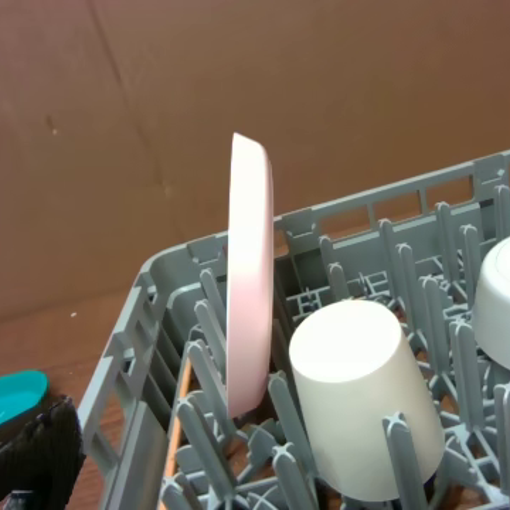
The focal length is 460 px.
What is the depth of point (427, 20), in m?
0.521
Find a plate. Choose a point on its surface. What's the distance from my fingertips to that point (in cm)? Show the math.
Where the fingertips would meet: at (296, 422), depth ≈ 9.5 cm
Plate: at (250, 255), depth ≈ 22.7 cm
Forward = object depth - fingertip depth = 22.7 - 9.5 = 13.2 cm
Right of the fingertips ≈ -2.3 cm
Down from the fingertips ≈ -3.4 cm
Straight-line distance = sqrt(forward^2 + right^2 + down^2) = sqrt(13.2^2 + (-2.3)^2 + (-3.4)^2) = 13.8 cm
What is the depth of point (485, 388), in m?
0.303
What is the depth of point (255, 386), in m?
0.245
